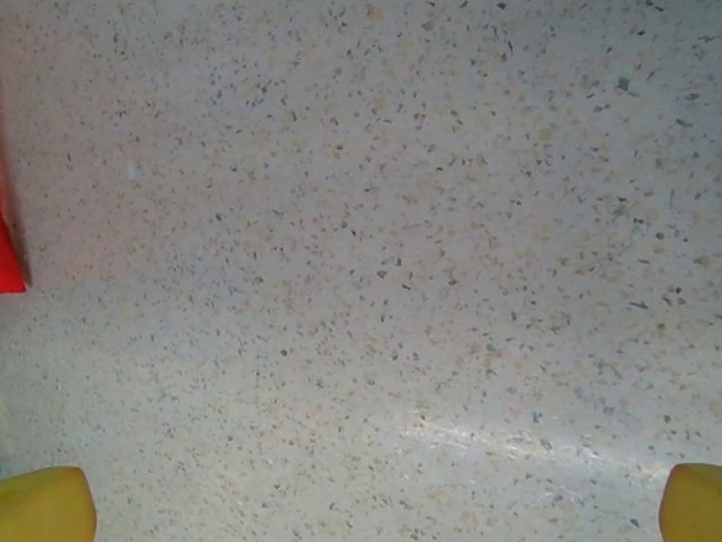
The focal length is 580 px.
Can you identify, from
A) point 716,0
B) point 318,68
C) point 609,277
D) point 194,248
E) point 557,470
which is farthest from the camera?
point 194,248

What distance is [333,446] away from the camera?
0.266 meters

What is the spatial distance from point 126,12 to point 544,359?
268 millimetres

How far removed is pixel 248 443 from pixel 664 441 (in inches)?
7.88

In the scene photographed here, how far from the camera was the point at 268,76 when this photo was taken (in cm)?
25.2

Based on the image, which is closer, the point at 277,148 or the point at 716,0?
the point at 716,0

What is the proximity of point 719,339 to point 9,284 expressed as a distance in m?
0.424

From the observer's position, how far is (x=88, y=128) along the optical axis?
13.26 inches

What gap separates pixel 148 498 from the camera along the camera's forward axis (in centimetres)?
36.8

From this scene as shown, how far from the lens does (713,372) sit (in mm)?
171

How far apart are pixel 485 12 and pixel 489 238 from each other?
3.00 inches

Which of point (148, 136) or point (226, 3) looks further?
point (148, 136)

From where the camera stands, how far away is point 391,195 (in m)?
0.226

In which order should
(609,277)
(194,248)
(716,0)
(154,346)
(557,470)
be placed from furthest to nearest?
(154,346), (194,248), (557,470), (609,277), (716,0)

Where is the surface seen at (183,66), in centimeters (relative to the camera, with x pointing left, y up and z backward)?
(8.7, 10.0, -28.2)

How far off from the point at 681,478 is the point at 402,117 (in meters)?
0.162

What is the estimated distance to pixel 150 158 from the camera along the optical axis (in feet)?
1.012

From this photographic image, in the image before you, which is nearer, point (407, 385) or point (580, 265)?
point (580, 265)

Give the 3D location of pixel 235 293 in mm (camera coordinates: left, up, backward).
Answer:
(63, -11, -287)

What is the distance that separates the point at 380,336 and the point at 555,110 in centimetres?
11.1

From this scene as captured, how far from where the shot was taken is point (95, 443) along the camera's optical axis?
15.53 inches

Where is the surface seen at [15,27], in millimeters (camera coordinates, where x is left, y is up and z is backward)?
(219, 154, -364)

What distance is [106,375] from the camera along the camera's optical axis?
0.372m
